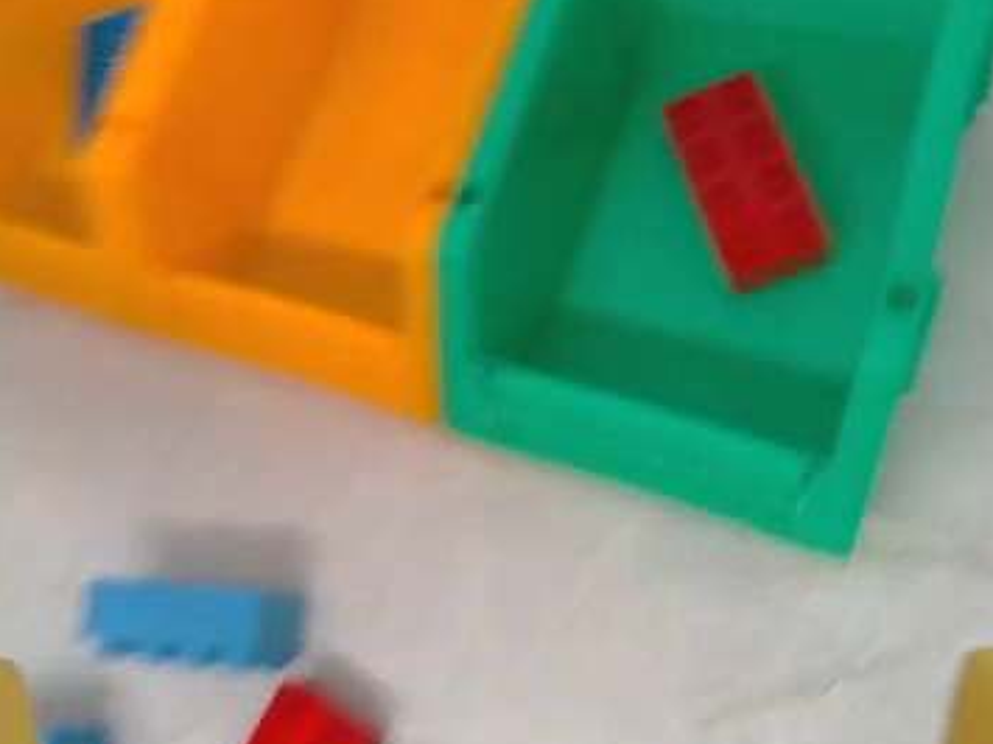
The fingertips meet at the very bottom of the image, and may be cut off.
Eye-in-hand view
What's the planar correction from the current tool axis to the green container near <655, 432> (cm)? Right: 4.8 cm, then down: 9.1 cm.
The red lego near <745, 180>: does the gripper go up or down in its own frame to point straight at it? Down.
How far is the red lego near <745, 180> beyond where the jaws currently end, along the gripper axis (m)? 0.249 m.
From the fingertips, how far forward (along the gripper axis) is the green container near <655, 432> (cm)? 18.3 cm.
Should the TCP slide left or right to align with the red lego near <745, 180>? Right.
